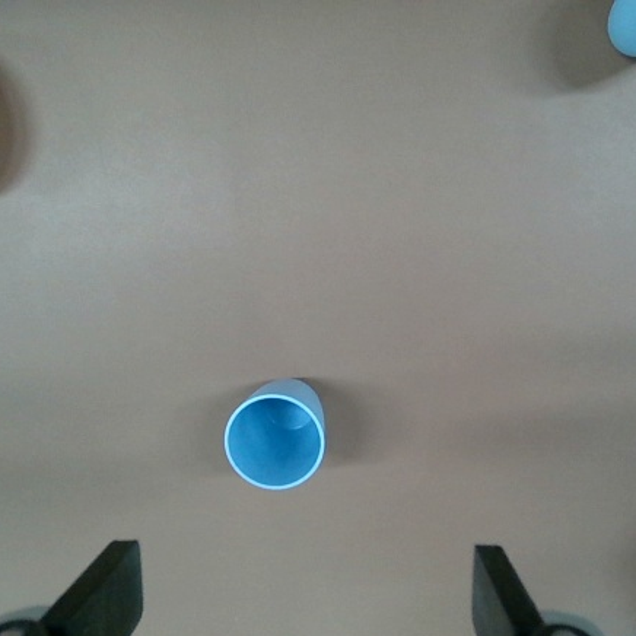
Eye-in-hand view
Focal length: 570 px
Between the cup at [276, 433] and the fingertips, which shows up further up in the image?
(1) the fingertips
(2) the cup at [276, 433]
(2) the cup at [276, 433]
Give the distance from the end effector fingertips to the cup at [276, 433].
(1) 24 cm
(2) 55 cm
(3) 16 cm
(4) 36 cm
(4) 36 cm
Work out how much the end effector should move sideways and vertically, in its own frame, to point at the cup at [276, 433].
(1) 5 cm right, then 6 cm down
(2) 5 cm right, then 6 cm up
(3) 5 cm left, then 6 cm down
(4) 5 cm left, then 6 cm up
(3) 5 cm left, then 6 cm down
